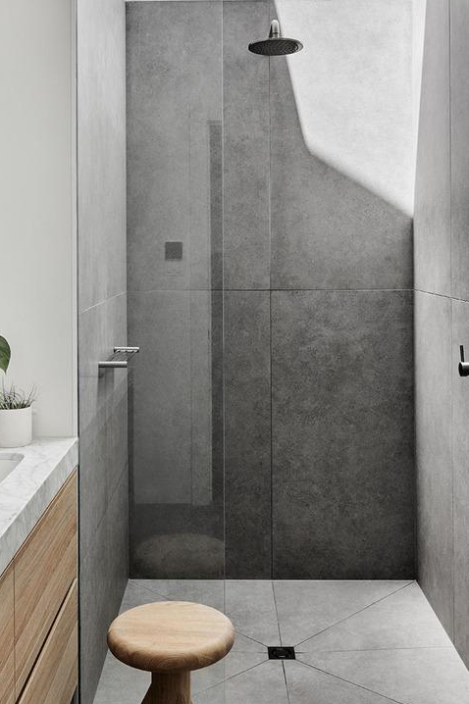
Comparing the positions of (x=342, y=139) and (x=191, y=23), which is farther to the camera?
(x=342, y=139)

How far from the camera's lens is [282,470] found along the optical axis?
3.70 m

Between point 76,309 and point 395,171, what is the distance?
1799 millimetres

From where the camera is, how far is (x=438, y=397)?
320 centimetres

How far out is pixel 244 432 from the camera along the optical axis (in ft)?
12.2

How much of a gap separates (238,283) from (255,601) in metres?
1.27

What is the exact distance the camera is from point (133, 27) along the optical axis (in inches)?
87.0

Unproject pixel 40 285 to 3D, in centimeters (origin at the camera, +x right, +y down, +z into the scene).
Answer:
(-50, -17, 231)

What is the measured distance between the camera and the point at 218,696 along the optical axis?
2.36m

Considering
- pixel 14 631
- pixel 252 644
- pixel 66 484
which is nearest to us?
pixel 14 631

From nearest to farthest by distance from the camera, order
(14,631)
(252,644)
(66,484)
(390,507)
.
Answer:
(14,631) < (66,484) < (252,644) < (390,507)

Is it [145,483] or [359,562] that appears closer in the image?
[145,483]

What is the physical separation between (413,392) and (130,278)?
1726 millimetres

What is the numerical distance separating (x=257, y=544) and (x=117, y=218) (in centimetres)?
187

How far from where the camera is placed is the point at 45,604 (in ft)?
6.13

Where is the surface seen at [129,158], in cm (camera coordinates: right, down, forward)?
(-27, -49, 225)

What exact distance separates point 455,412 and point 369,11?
5.62ft

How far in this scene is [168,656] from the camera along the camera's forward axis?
1987 mm

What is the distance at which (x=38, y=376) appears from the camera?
2.33m

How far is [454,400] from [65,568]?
1444 millimetres

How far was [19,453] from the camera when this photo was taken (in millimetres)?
2133

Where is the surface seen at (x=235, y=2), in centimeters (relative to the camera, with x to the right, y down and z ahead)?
(1, -141, 359)

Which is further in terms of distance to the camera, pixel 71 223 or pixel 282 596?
pixel 282 596
